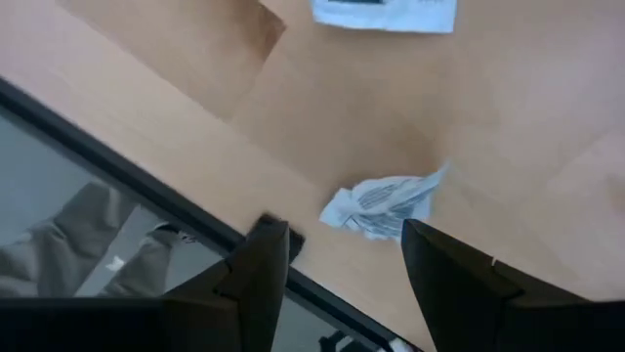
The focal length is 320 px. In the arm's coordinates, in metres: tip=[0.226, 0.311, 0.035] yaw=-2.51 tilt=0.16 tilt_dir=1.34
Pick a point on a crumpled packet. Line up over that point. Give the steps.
Crumpled packet: at (384, 206)
Going straight down, the gripper lands at: (347, 196)
Gap right in the picture ≈ 0.016 m
Gap up in the picture ≈ -0.004 m
Picture right, in the arm's axes = (cos(yaw), sin(yaw)) = (cos(-2.51), sin(-2.51)) = (-0.807, -0.590)
Picture up, in the arm's axes = (-sin(yaw), cos(yaw)) = (0.590, -0.807)
Move = gap right · picture right + gap up · picture up = 0.016 · (-0.807, -0.590) + (-0.004) · (0.590, -0.807) = (-0.015, -0.006) m
Goal = tip + move = (0.226, 0.311) + (-0.015, -0.006) = (0.211, 0.305) m
Distance to move = √((-0.015)² + (-0.006)²) = 0.016 m
Lined up already (within 0.02 m)? 0.016 < 0.02, so yes
